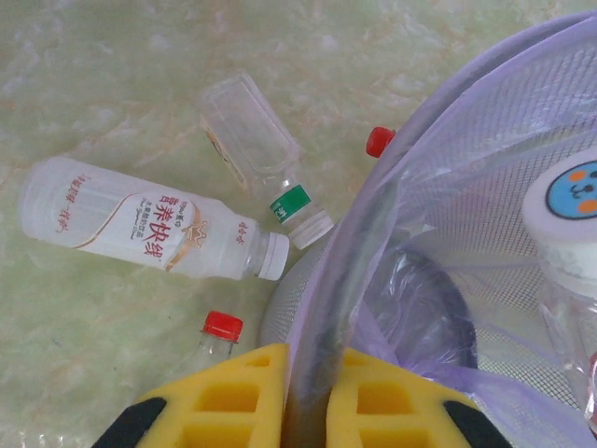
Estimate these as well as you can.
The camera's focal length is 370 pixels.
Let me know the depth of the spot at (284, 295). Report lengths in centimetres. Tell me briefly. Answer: Approximately 33.1 centimetres.
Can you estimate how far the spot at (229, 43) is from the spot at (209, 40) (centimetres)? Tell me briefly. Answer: Somewhere around 2.1 centimetres.
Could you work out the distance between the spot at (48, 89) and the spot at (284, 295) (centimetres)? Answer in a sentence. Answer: I'd say 29.1 centimetres.
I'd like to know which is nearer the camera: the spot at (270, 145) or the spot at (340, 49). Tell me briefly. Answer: The spot at (270, 145), I think.
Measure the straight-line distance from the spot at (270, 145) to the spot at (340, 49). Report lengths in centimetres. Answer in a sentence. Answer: I'd say 18.0 centimetres.
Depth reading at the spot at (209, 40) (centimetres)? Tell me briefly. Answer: About 38.4 centimetres from the camera.
